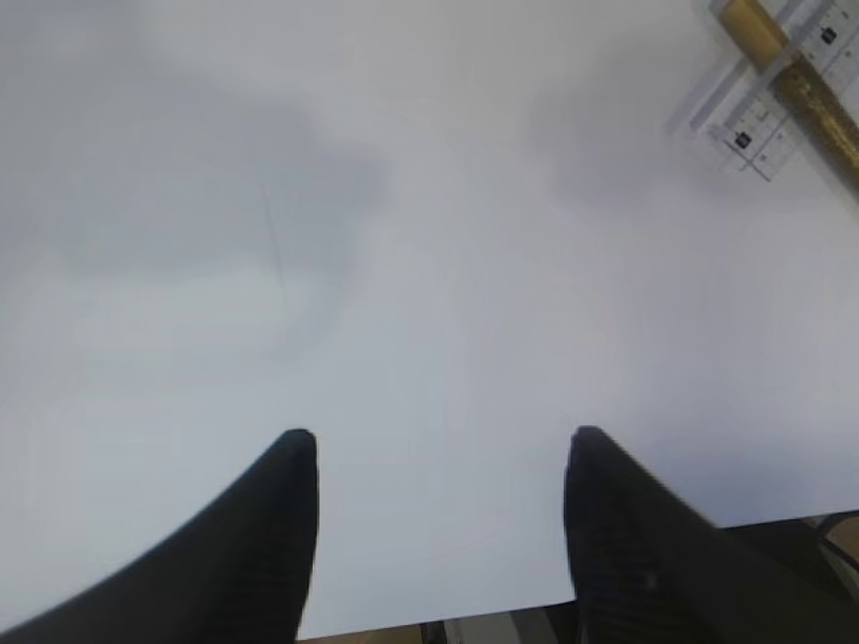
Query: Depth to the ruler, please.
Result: 26.1 centimetres
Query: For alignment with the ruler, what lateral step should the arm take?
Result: 12.1 centimetres to the right
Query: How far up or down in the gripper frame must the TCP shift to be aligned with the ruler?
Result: 4.0 centimetres up
